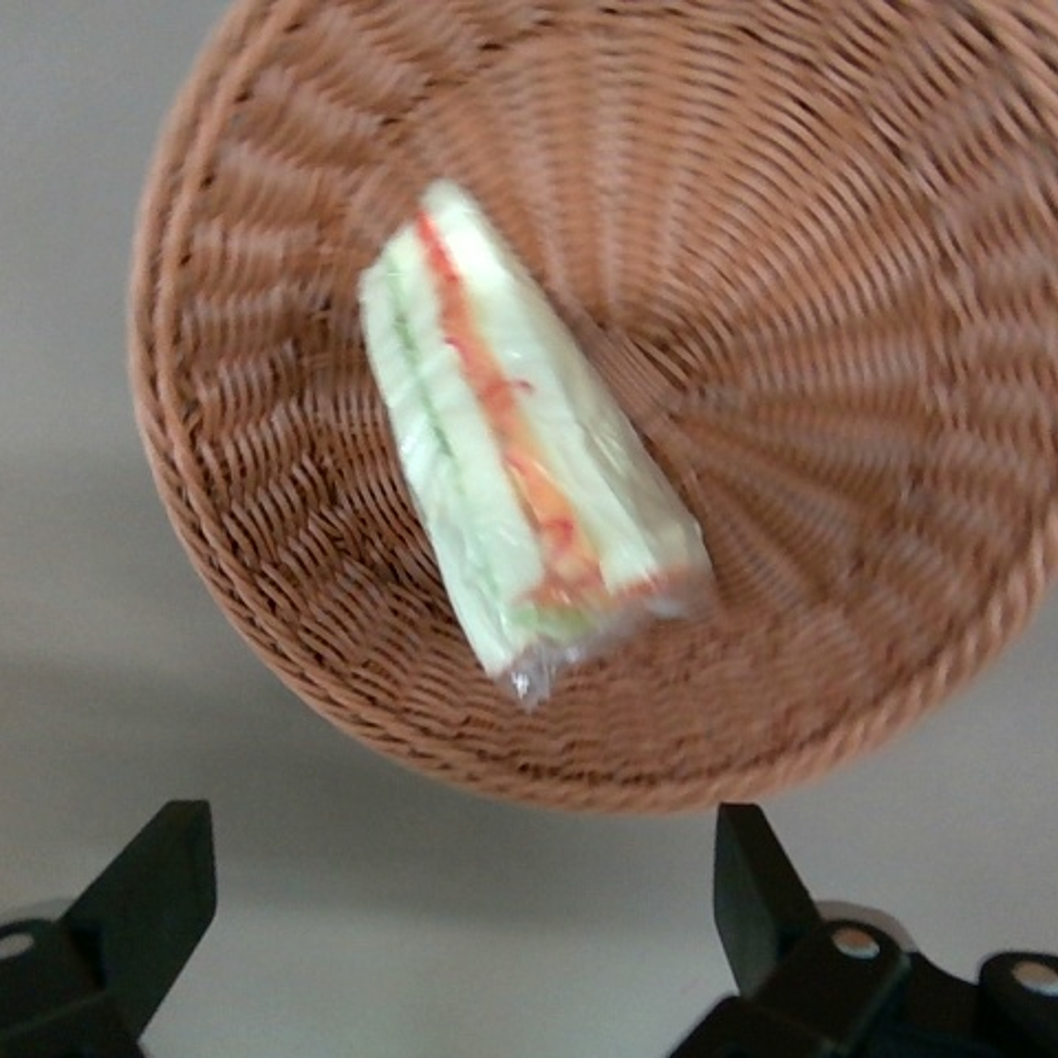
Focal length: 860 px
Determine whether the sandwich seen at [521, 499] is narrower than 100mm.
Yes.
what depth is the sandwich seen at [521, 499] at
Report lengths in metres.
0.205m.
